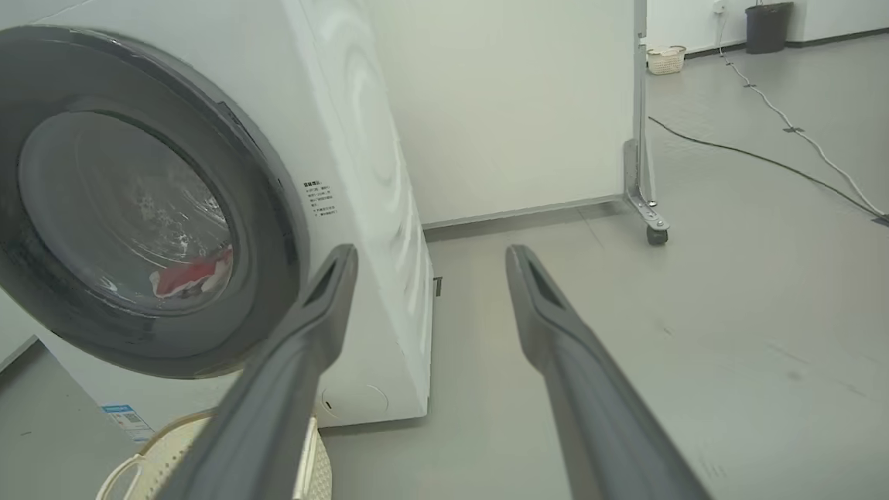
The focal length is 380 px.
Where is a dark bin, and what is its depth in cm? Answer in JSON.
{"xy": [768, 17], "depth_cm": 224.8}
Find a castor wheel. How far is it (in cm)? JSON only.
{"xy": [654, 235], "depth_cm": 97.9}
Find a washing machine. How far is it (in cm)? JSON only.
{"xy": [201, 46], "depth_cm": 38.4}
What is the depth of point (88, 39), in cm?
34.8
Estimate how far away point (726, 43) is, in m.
2.634
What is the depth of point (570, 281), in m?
0.949
